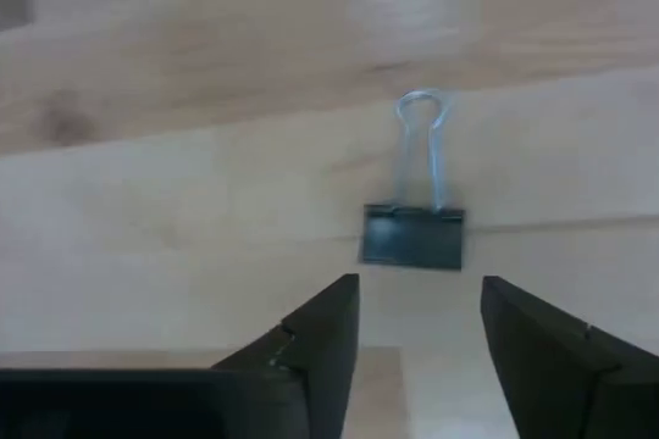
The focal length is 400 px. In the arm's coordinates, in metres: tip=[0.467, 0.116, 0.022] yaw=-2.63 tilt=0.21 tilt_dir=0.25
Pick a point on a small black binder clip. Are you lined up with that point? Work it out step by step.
Small black binder clip: pixel (413, 234)
Going straight down, the gripper lands at: (431, 256)
Error right in the image ≈ -0.007 m
Error up in the image ≈ 0.006 m
Image right, in the arm's axes = (cos(yaw), sin(yaw)) = (cos(-2.63), sin(-2.63)) = (-0.872, -0.490)
Image up, in the arm's axes = (-sin(yaw), cos(yaw)) = (0.490, -0.872)
Move = error right × image right + error up × image up = -0.007 × (-0.872, -0.490) + 0.006 × (0.490, -0.872) = (0.009, -0.002) m
New position = tip + move = (0.467, 0.116) + (0.009, -0.002) = (0.476, 0.114) m
Distance to move = √(0.009² + (-0.002)²) = 0.009 m
Lined up (within 0.02 m)? 0.009 < 0.02, so yes
